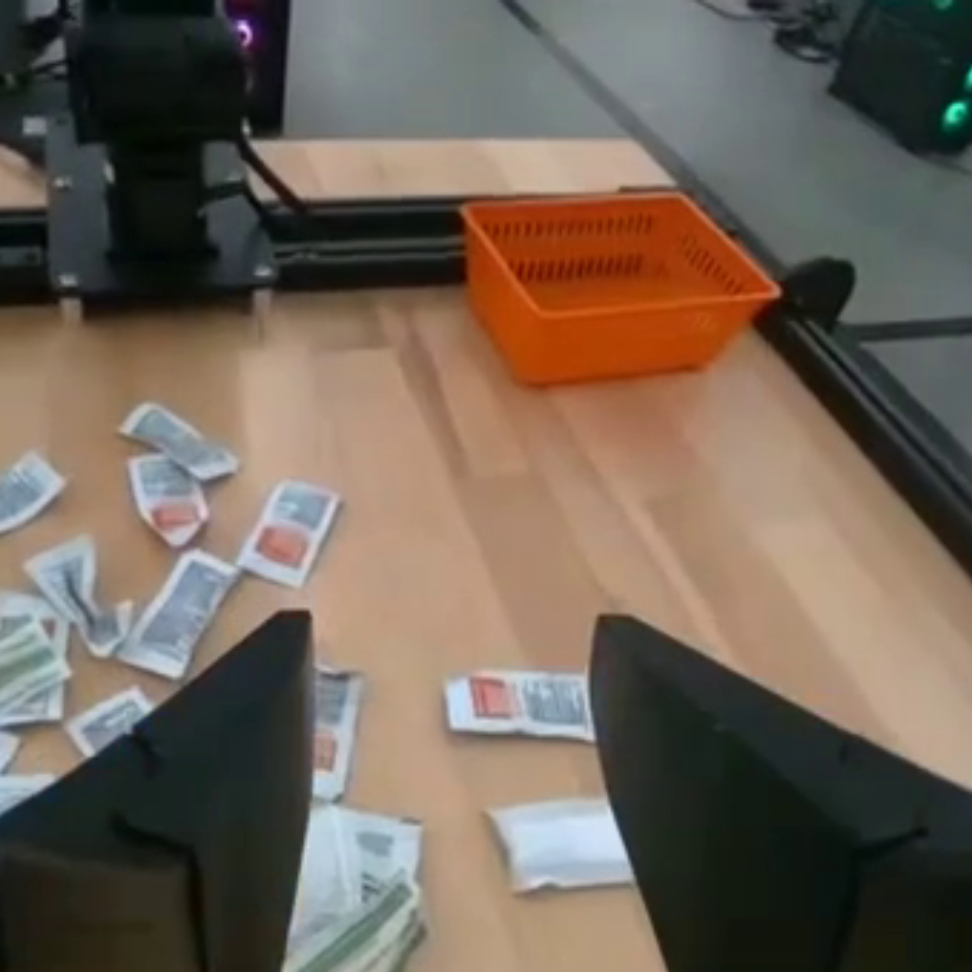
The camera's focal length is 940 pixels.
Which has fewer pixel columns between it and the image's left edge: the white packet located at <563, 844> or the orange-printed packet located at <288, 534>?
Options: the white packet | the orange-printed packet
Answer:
the orange-printed packet
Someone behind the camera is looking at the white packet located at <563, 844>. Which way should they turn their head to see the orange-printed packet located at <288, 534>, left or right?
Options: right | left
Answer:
left
